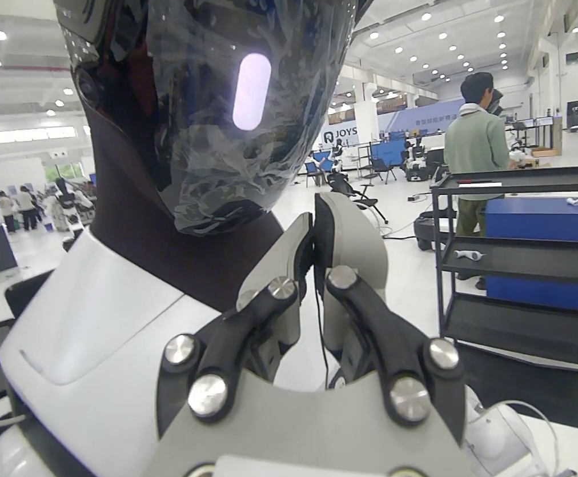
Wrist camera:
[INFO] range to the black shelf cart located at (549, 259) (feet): 3.6
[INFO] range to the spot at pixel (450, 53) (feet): 17.2
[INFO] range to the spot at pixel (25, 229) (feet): 15.7
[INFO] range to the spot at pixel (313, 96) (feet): 0.5
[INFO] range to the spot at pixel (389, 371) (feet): 0.2
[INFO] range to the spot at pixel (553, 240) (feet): 4.1
